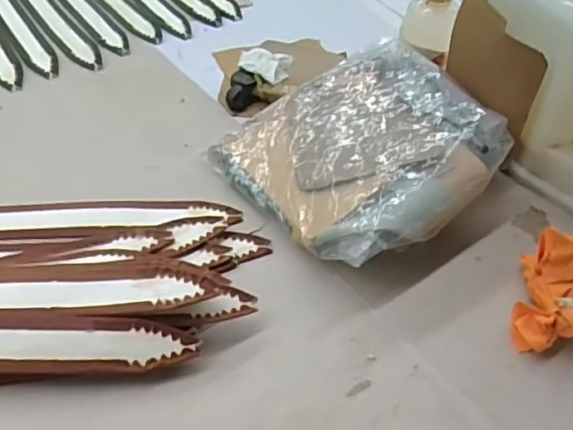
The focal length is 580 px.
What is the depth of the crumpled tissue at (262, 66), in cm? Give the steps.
Edge pixels: (238, 59), (288, 73)
True size ~ 5.6 cm
Size in the image = sqrt((288 - 238)**2 + (73 - 59)**2) = 52 px
Distance from the camera = focal length * true size / size in the image = 580 * 5.6 / 52 = 62.5 cm
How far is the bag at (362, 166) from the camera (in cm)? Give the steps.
Edge pixels: (279, 220), (445, 70)
True size ~ 20.2 cm
Size in the image = sqrt((445 - 279)**2 + (220 - 70)**2) = 224 px
Distance from the camera = focal length * true size / size in the image = 580 * 20.2 / 224 = 52.3 cm
